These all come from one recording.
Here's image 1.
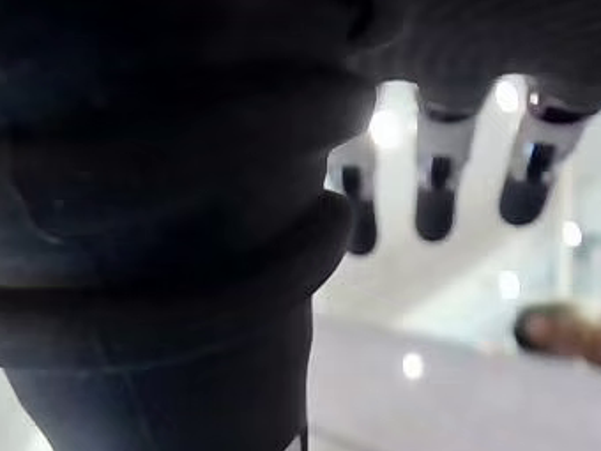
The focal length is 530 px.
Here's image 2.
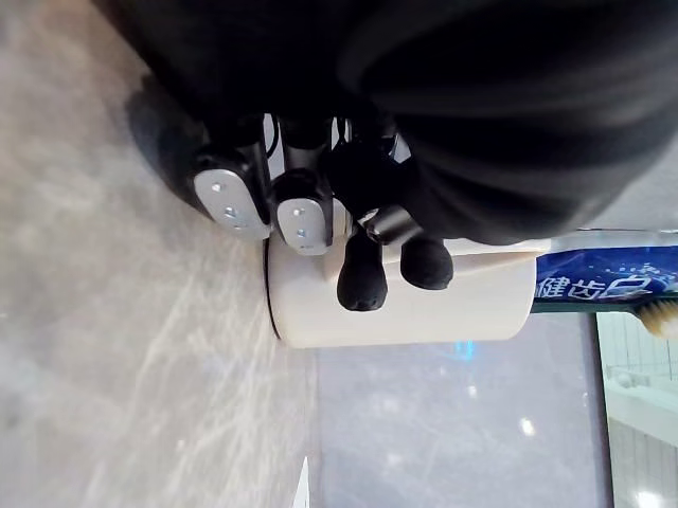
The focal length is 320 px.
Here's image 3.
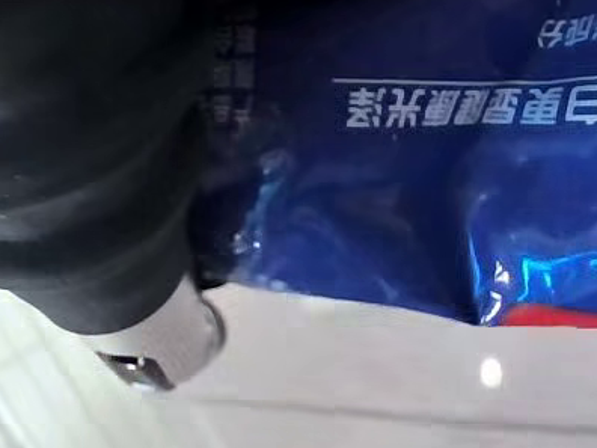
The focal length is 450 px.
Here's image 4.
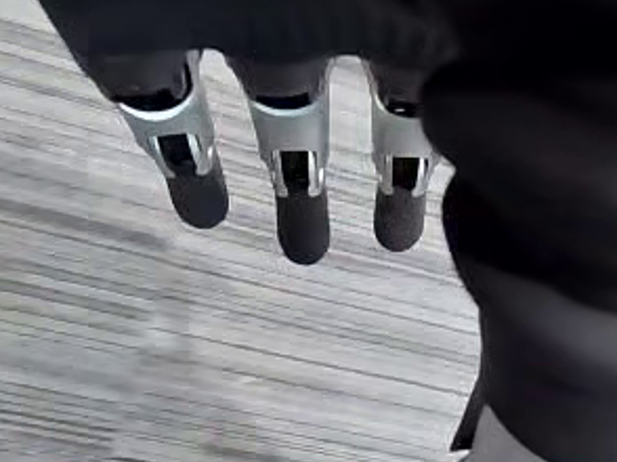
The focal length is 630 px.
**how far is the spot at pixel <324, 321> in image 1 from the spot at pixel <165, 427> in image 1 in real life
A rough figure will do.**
I'd say 666 millimeters.

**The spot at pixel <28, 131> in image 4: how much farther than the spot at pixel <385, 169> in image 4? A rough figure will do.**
The spot at pixel <28, 131> in image 4 is 392 millimeters farther back.

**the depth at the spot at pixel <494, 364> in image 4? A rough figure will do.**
Roughly 86 millimeters.

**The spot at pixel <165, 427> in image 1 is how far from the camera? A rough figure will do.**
Roughly 70 millimeters from the viewpoint.

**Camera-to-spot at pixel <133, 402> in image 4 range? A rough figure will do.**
Approximately 519 millimeters.

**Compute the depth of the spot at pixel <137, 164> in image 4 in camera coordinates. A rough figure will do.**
The depth is 578 millimeters.

